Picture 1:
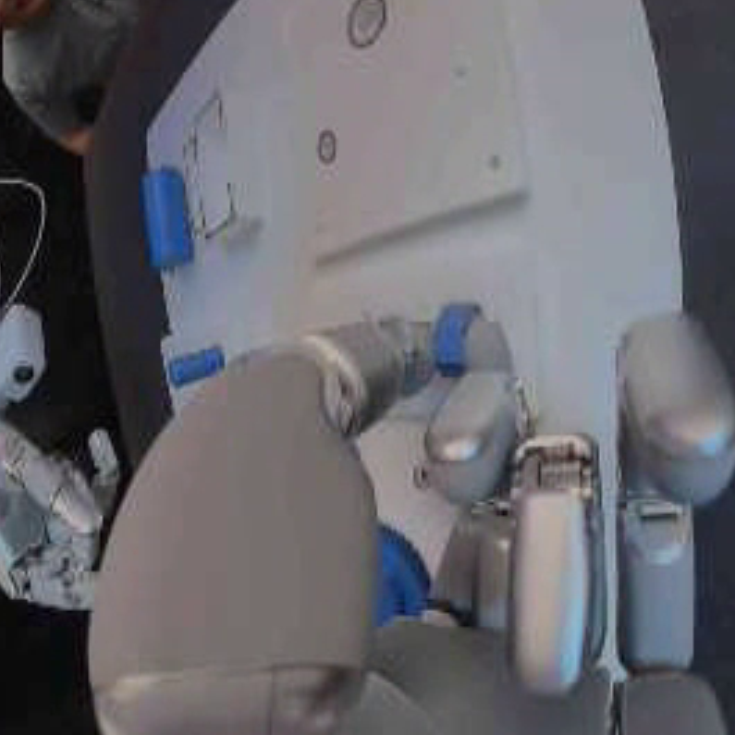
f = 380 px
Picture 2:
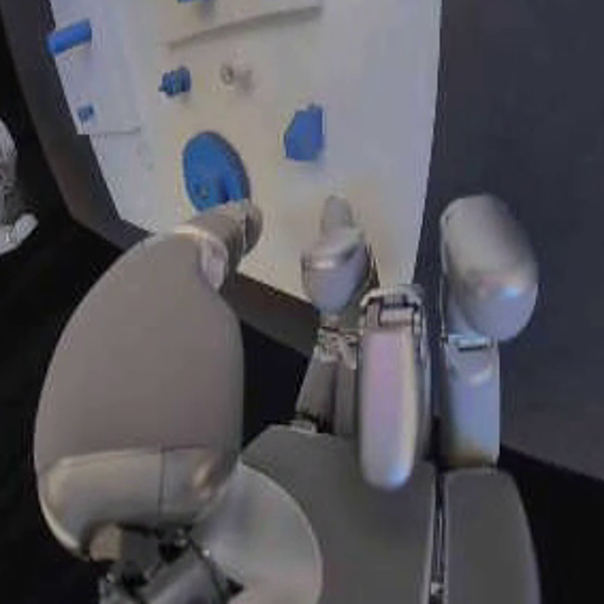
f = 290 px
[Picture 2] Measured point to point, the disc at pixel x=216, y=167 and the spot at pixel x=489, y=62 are sixteen centimetres apart.
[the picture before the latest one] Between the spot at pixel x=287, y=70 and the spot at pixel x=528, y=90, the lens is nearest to the spot at pixel x=528, y=90.
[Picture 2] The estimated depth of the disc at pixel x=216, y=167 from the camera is eighteen centimetres.
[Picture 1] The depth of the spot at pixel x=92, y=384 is sixty-one centimetres.
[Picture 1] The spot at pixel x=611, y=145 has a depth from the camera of eleven centimetres.
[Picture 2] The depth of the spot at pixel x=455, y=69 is ten centimetres.
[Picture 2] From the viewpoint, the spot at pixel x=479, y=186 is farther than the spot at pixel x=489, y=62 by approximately three centimetres.
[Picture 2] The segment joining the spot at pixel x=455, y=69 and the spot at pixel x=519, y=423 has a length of twenty centimetres.
